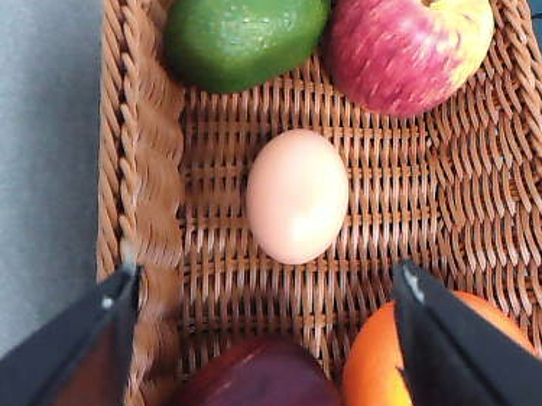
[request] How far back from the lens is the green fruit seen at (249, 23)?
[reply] The depth is 27.4 centimeters.
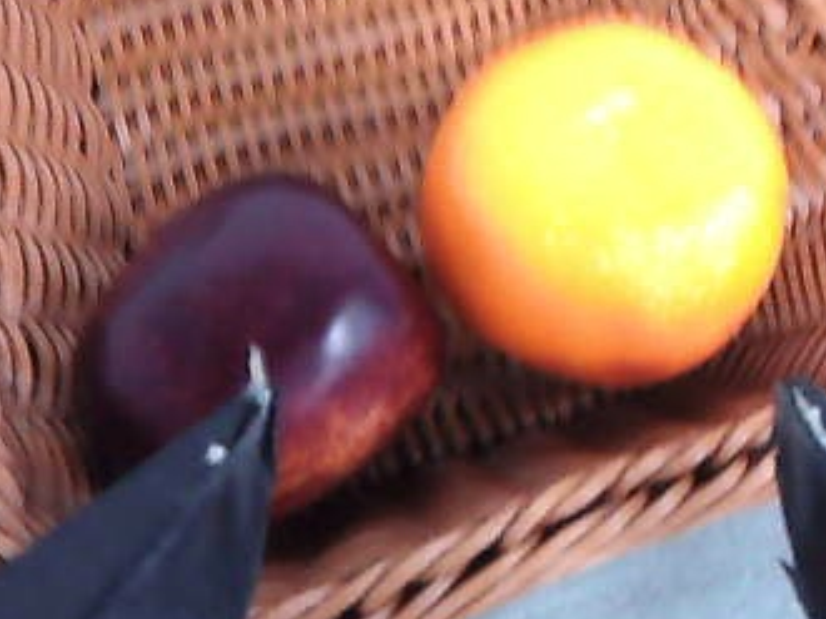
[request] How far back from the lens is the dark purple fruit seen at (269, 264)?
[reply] The depth is 20.3 centimeters.
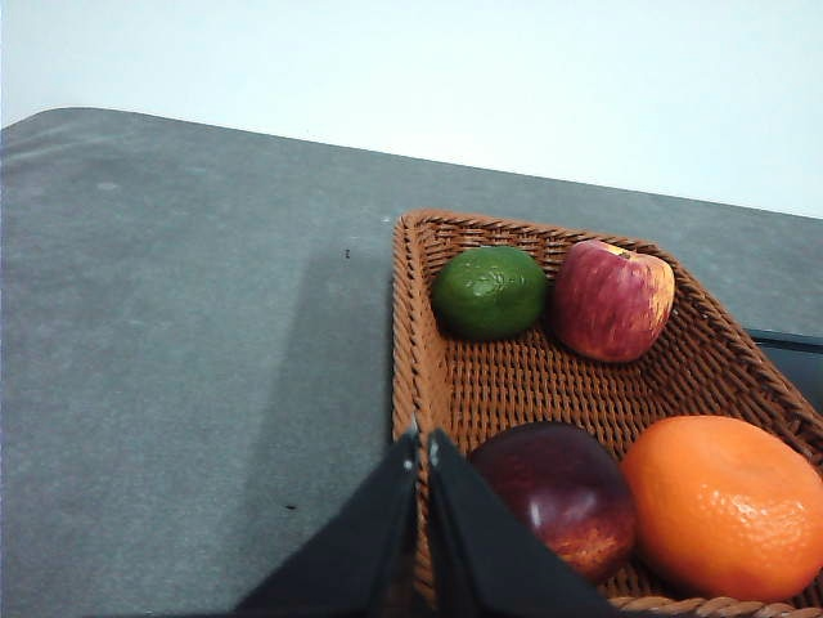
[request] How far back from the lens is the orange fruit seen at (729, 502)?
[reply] The depth is 21.0 centimeters.
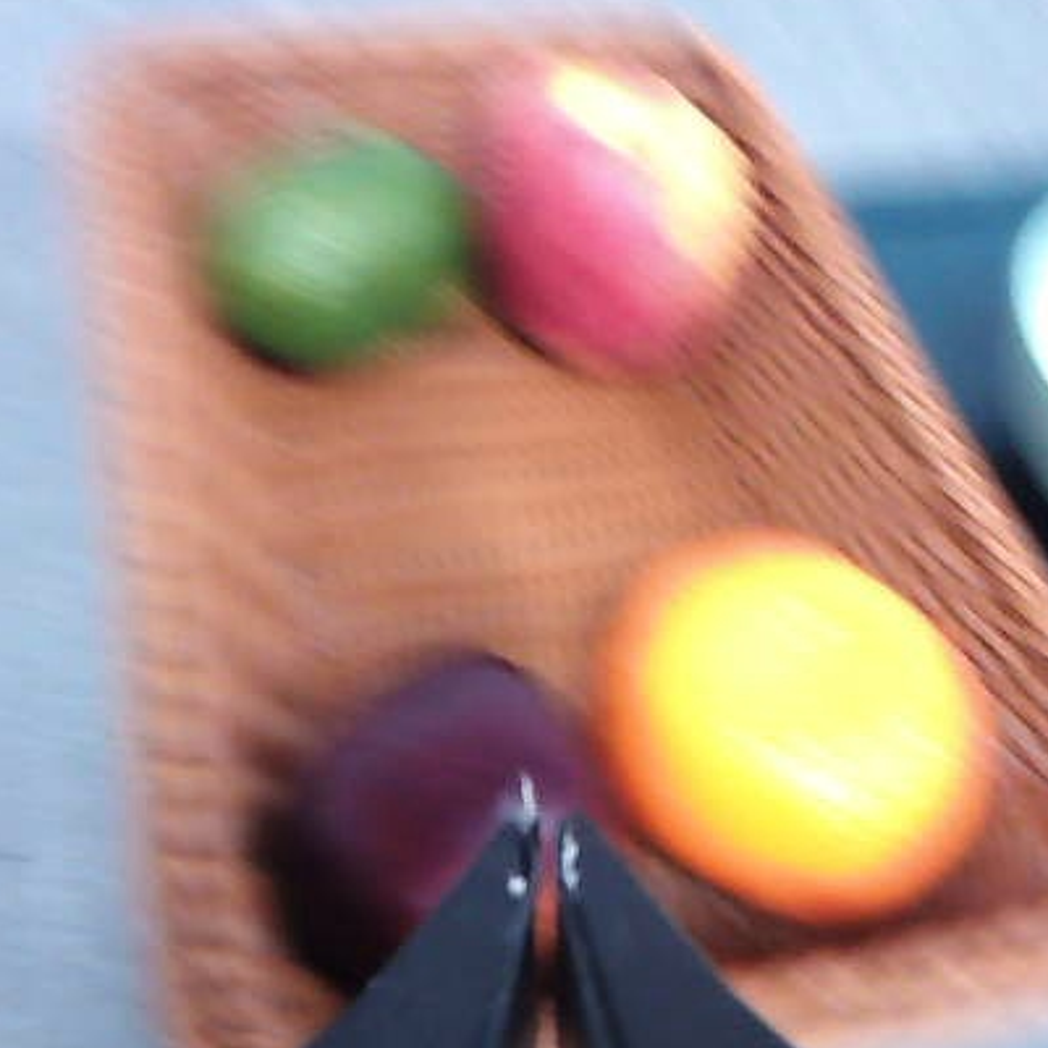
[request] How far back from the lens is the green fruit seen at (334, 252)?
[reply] The depth is 30.7 centimeters.
